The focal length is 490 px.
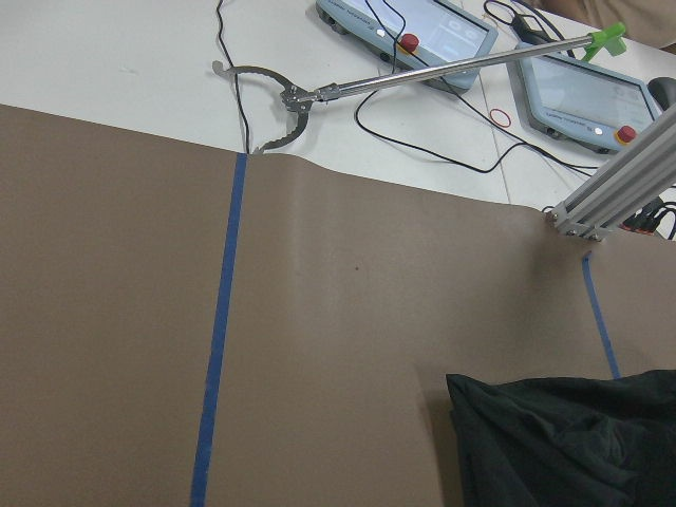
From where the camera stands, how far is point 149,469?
1.103 ft

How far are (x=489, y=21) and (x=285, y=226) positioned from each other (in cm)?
78.7

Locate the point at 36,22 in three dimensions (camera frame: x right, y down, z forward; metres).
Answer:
(-0.401, -0.311, 0.648)

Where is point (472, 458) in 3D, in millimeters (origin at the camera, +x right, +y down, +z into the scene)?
(110, 166, 403)

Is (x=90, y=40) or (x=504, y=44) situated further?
(x=504, y=44)

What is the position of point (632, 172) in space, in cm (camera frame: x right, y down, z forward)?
(29.2, -8.3, 48.7)

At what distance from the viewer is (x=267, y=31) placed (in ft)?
2.560

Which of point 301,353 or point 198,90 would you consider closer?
point 301,353

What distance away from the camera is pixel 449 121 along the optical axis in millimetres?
801

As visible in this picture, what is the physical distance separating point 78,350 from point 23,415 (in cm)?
5.4

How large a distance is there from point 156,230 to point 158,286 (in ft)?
0.181

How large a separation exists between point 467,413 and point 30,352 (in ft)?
1.132

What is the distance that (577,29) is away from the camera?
3.606ft

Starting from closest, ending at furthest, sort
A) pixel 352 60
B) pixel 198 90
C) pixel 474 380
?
pixel 474 380
pixel 198 90
pixel 352 60

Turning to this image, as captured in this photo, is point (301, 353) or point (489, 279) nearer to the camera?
point (301, 353)

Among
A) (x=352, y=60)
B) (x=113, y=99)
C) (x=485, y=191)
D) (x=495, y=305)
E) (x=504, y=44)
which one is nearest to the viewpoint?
(x=495, y=305)

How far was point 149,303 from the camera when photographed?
0.395m

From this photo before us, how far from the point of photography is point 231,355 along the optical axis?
1.291ft

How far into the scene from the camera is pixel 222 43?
73.4 cm

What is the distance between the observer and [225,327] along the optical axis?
403 millimetres

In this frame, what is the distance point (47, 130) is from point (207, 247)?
7.29 inches

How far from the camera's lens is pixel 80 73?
62.8cm

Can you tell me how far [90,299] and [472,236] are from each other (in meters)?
0.378
